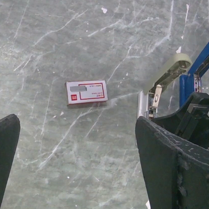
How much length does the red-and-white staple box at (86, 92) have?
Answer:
Best guess, 6.8 centimeters.
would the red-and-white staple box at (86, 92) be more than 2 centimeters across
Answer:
Yep
